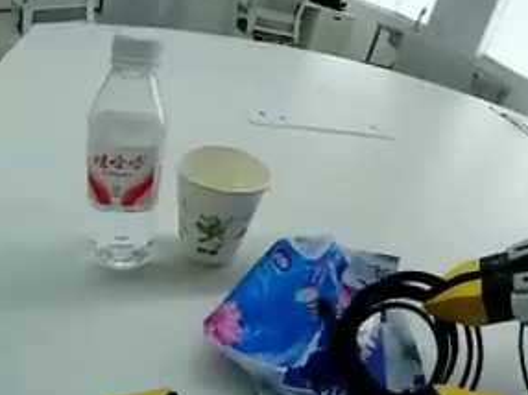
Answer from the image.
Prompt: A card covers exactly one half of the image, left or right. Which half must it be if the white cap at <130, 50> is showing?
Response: right

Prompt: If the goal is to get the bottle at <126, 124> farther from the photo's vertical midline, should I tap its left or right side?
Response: right

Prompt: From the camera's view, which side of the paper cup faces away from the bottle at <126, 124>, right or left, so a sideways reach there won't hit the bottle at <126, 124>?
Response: right

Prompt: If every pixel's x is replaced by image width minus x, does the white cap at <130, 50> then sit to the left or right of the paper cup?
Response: right

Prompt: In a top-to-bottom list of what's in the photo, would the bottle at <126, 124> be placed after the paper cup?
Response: no

